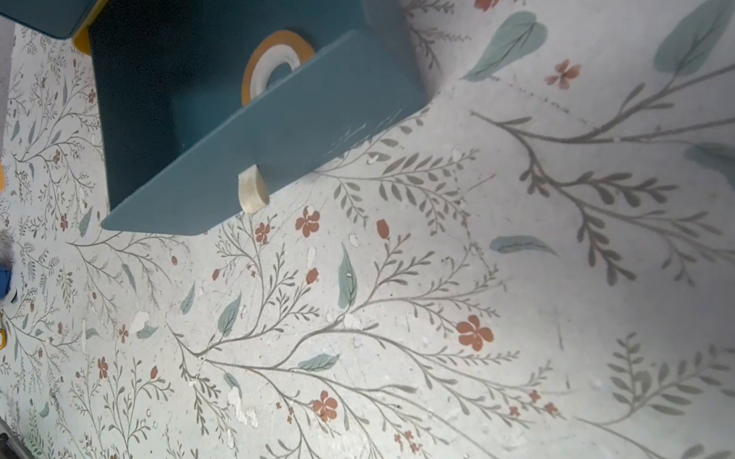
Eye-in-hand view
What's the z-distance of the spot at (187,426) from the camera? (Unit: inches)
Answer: 10.2 inches
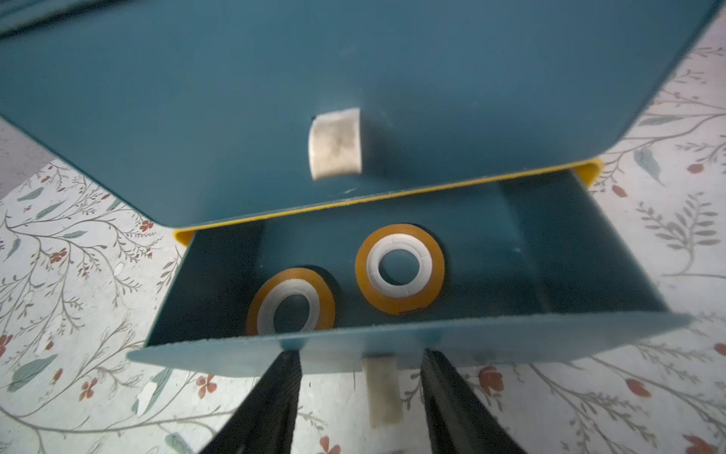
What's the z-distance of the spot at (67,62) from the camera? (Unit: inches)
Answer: 2.4 inches
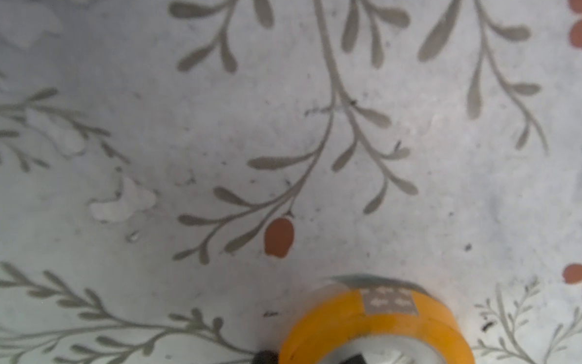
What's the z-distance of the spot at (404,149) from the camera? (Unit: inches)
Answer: 2.7 inches
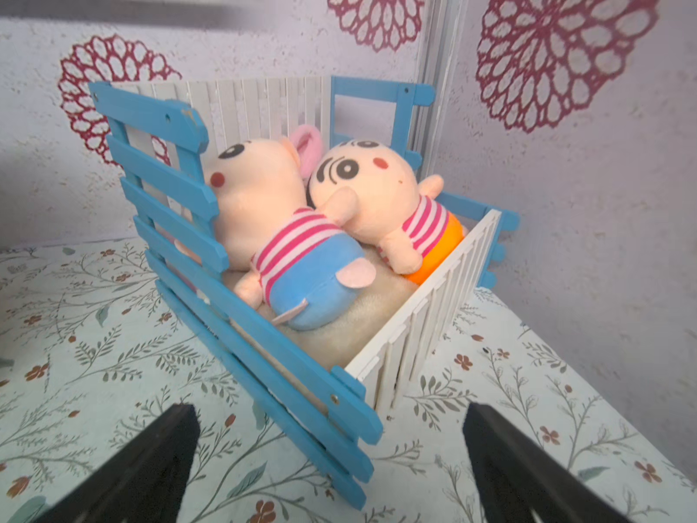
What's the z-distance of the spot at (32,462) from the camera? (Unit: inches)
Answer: 7.8 inches
